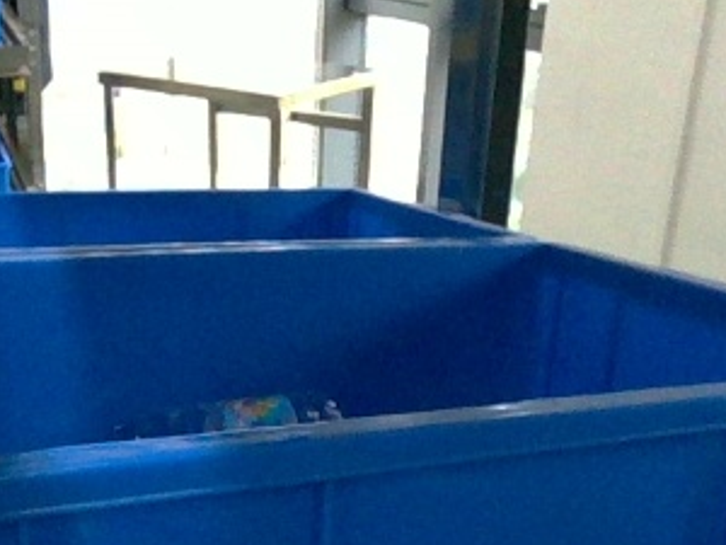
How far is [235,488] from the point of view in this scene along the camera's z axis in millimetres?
302

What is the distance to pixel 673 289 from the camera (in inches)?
25.20

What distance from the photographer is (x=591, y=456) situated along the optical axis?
373 mm

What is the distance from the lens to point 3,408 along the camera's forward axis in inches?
23.88

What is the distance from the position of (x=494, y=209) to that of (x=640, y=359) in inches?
11.16

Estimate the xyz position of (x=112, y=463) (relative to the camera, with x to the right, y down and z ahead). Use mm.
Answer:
(-75, 57, 284)

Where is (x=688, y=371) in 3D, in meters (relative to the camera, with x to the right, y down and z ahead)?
(0.199, 0.062, 0.620)

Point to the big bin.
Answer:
(436,517)

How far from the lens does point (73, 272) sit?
608 mm

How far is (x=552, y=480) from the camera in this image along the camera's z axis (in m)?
0.367

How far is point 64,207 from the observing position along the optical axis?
2.916ft

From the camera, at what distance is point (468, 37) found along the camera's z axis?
0.874 meters

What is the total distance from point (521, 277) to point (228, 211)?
1.088 feet
